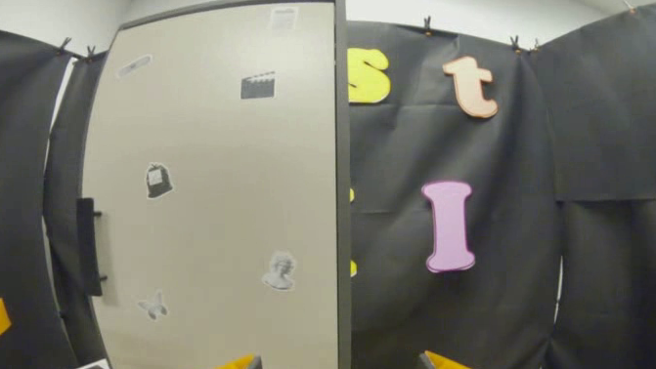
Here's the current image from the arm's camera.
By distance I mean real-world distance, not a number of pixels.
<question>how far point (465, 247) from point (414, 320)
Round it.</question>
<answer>12 in</answer>
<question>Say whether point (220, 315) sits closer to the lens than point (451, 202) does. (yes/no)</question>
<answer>Yes.</answer>
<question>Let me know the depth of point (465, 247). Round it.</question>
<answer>Close to 35 in.</answer>
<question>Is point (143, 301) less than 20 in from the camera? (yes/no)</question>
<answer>Yes.</answer>
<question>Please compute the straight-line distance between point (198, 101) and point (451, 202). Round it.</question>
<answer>roughly 31 in</answer>
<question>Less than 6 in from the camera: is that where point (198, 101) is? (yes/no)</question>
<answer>No.</answer>
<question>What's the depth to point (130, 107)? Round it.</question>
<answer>Close to 13 in.</answer>
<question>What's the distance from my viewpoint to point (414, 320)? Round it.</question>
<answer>About 33 in from the camera.</answer>
